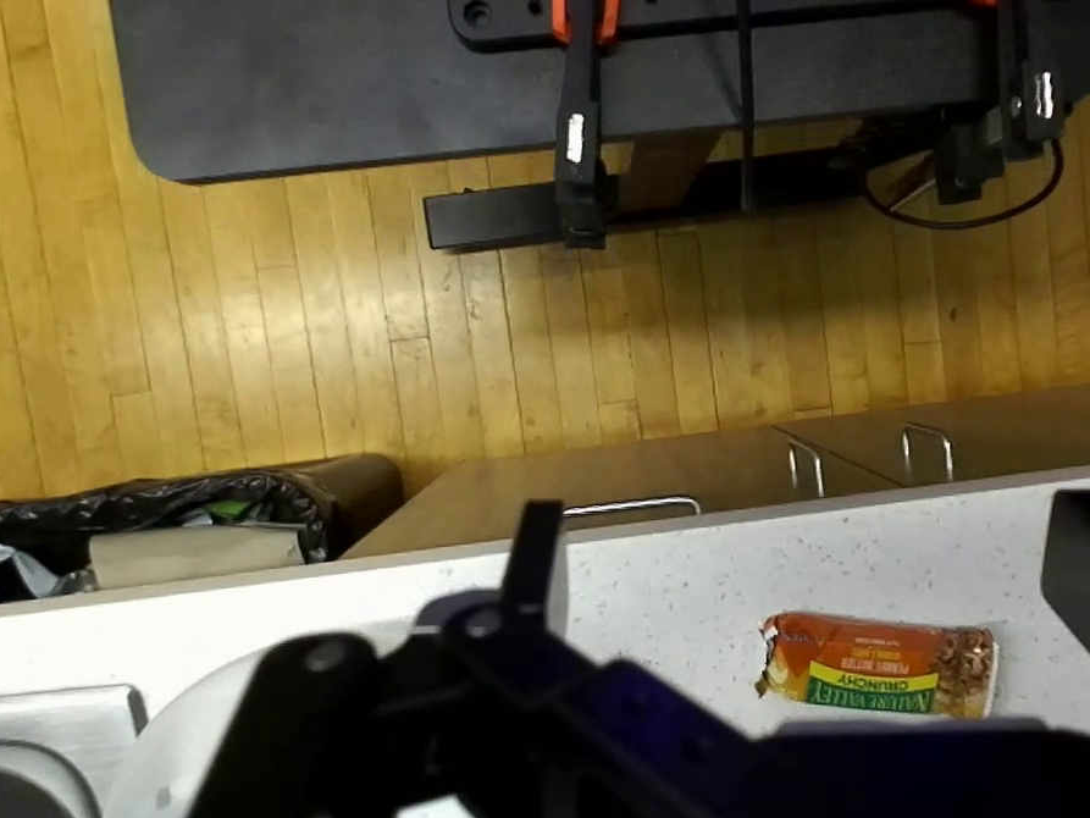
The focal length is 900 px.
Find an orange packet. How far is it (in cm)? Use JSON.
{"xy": [851, 663], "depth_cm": 48.1}
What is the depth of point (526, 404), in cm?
131.1
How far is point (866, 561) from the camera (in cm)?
48.0
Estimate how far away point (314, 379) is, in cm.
129.0
